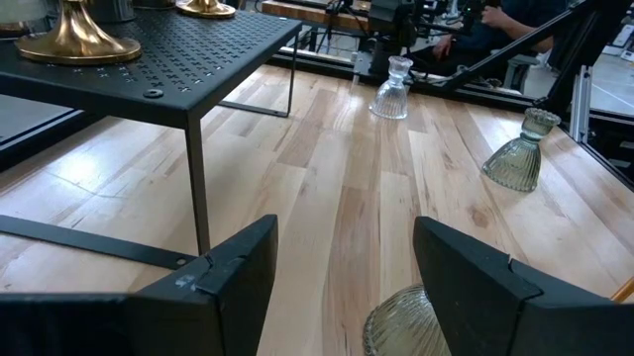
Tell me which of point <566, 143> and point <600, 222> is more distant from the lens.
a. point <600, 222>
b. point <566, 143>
b

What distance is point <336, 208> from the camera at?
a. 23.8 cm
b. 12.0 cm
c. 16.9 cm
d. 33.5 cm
d

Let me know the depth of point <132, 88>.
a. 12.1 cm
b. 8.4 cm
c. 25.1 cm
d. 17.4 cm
d

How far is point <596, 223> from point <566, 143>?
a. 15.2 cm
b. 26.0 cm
b

